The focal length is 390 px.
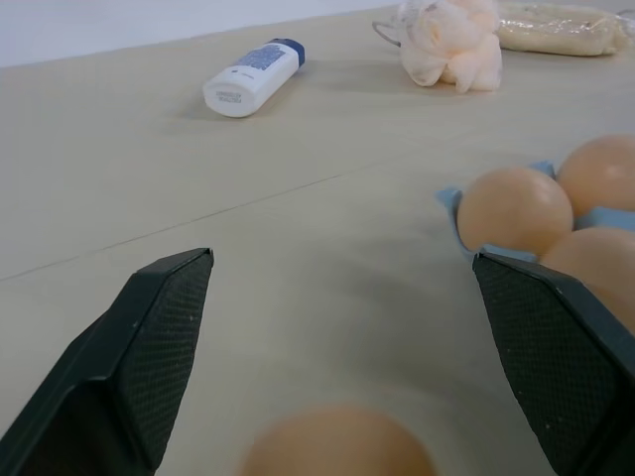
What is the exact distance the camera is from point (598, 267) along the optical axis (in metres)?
0.100

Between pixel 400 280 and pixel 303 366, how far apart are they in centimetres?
5.7

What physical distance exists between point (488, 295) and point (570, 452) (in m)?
0.038

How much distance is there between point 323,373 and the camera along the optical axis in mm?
127

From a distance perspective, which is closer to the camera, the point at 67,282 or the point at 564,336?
the point at 564,336

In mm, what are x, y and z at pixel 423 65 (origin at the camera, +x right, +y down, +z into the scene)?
(85, -138, 306)

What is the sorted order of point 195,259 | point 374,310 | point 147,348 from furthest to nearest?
point 374,310, point 195,259, point 147,348

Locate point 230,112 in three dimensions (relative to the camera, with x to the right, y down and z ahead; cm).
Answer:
(-6.7, -9.9, 30.4)

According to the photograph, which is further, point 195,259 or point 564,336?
point 195,259

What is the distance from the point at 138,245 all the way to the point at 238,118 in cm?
15.3

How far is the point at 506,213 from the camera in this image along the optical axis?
0.424 feet

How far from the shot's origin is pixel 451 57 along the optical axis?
29.8cm

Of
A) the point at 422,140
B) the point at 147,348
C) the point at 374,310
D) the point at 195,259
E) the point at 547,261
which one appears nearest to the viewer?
the point at 147,348

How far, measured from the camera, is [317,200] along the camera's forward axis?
0.688 ft

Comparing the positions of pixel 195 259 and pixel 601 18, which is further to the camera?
pixel 601 18

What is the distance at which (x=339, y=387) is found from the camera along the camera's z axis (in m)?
0.122

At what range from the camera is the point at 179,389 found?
78mm

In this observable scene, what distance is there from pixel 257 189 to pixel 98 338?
0.541 ft

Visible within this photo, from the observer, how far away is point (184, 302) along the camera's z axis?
8.0 centimetres

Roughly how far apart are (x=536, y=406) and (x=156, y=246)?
0.543ft

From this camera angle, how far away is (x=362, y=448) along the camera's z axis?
0.106 metres

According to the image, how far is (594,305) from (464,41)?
0.284 metres

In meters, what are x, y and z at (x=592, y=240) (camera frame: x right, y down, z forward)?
(0.077, 0.000, 0.106)
